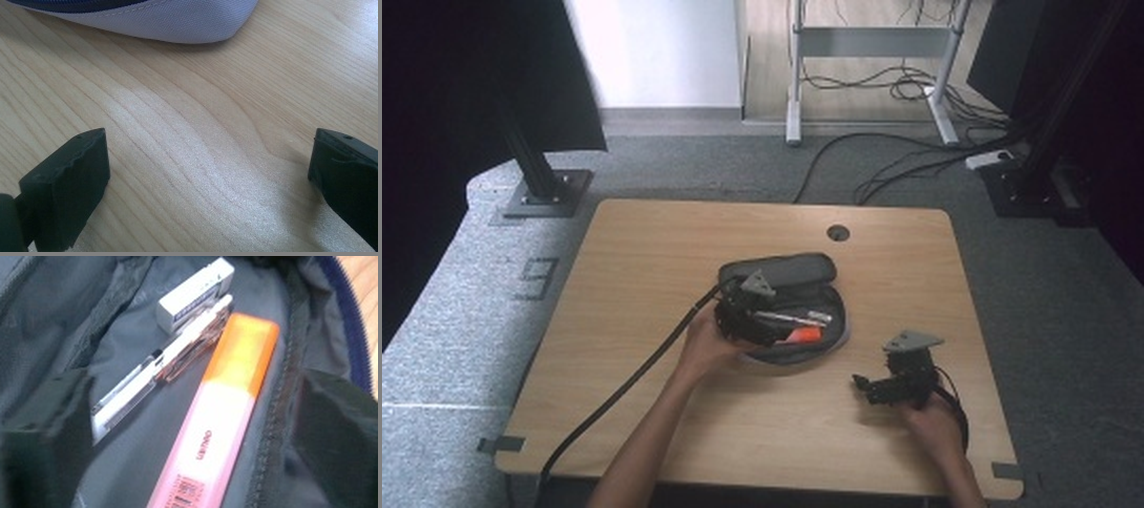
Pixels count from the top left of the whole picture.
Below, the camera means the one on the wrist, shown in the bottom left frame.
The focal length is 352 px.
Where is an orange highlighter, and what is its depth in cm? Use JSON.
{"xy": [211, 449], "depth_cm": 13.5}
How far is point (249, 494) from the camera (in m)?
0.137
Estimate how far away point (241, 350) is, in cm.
15.5
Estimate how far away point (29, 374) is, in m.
0.150
